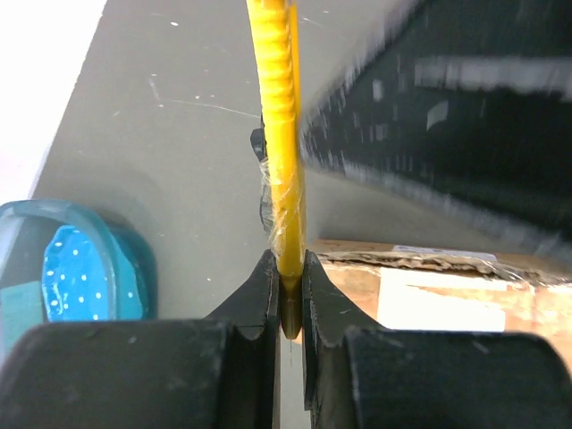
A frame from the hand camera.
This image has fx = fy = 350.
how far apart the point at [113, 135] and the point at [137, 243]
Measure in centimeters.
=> 14.4 cm.
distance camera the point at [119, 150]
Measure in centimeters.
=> 45.1 cm.
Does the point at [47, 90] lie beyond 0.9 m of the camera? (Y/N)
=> N.
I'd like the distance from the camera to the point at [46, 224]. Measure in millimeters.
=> 473 mm.
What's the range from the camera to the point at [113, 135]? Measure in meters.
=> 0.452 m.
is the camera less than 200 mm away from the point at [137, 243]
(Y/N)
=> N.
